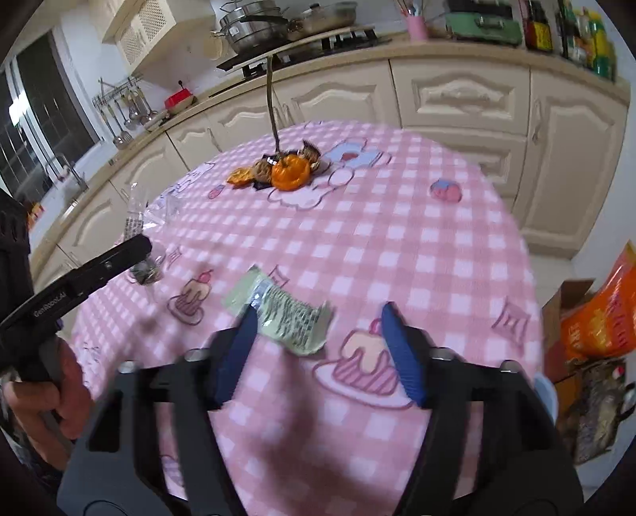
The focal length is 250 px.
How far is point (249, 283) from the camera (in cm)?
17.2
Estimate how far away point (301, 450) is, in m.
0.089
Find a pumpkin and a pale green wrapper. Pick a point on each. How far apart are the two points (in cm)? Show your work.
Pumpkin: at (292, 172), depth ≈ 23.9 cm
Pale green wrapper: at (254, 289), depth ≈ 16.6 cm
Offset across the image ≈ 10.5 cm
Depth offset = 23.9 - 16.6 = 7.3 cm
Total distance = √(offset across the image² + depth offset²) = √(10.5² + 7.3²) = 12.8 cm
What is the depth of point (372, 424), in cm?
9.1
